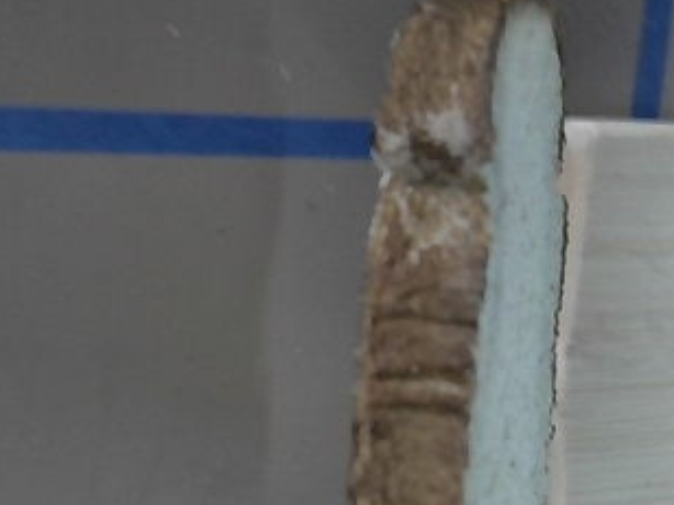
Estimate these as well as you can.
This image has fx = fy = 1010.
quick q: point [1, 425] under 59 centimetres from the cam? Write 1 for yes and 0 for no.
1

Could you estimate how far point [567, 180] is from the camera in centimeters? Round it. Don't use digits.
Twenty-seven centimetres.

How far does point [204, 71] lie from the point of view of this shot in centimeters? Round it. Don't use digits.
Twenty-four centimetres.

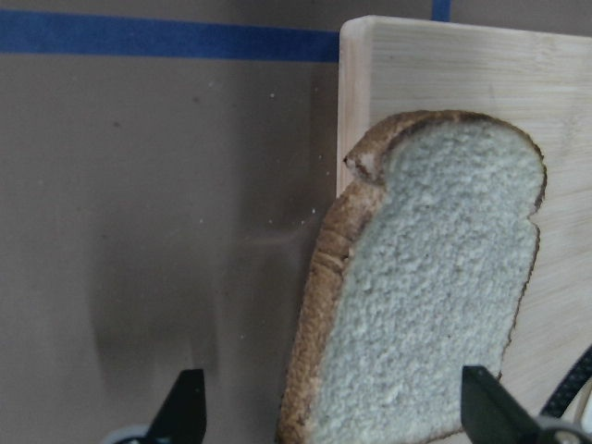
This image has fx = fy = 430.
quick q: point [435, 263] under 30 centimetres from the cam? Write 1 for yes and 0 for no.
1

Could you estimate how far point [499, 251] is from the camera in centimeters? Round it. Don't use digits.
Eighteen centimetres.

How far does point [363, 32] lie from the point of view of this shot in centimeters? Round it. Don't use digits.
Fourteen centimetres.

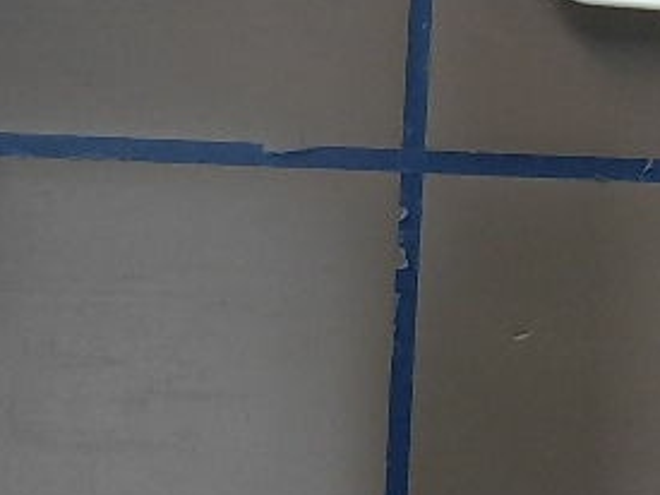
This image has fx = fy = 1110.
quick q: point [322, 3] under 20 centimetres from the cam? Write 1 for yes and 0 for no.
0

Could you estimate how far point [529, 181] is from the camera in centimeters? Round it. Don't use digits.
Forty-eight centimetres.

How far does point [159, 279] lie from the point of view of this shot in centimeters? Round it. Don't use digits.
Forty-eight centimetres.

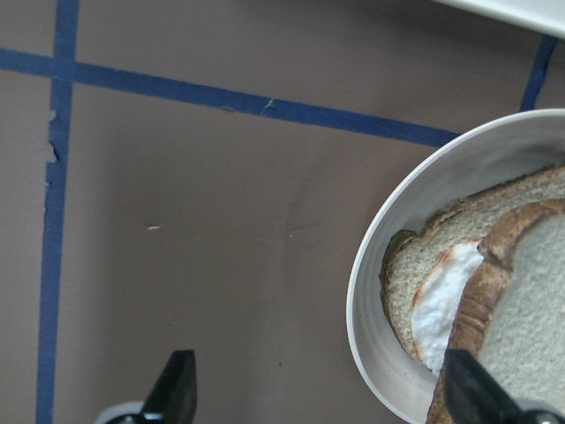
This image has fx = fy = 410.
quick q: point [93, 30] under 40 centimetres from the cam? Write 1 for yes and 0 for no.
1

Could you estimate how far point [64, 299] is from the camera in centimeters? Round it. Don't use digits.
Twenty-two centimetres.

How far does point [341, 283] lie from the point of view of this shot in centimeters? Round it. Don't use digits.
Twenty-four centimetres.

